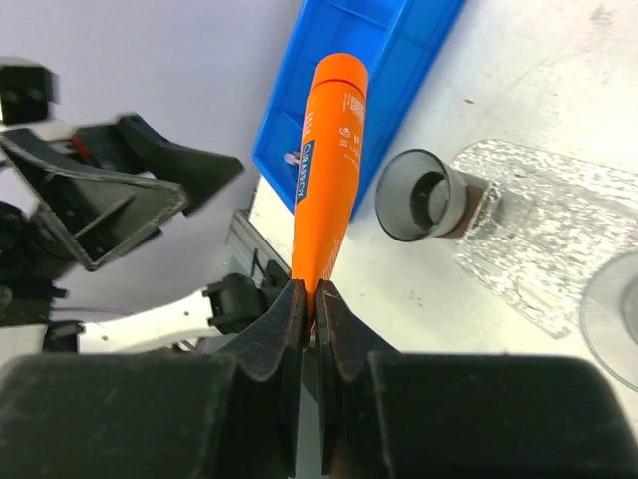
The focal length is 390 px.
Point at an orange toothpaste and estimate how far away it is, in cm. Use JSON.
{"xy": [335, 109], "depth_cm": 18.1}
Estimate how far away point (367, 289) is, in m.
0.543
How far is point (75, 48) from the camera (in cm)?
59.1
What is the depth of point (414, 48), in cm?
43.9
